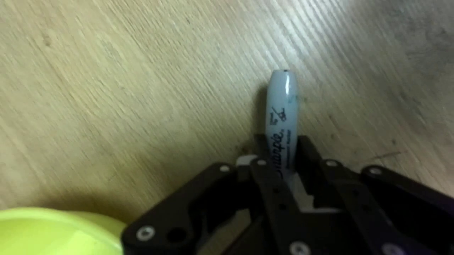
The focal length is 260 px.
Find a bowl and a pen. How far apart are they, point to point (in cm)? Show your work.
Bowl: at (53, 233), depth ≈ 21.3 cm
Pen: at (282, 120), depth ≈ 15.5 cm
Offset in the image plane ≈ 19.8 cm
Depth offset = 21.3 - 15.5 = 5.8 cm
Straight-line distance = √(offset in the image plane² + depth offset²) = √(19.8² + 5.8²) = 20.6 cm
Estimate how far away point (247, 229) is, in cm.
8.9
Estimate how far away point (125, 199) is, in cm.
21.9
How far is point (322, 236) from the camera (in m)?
0.084
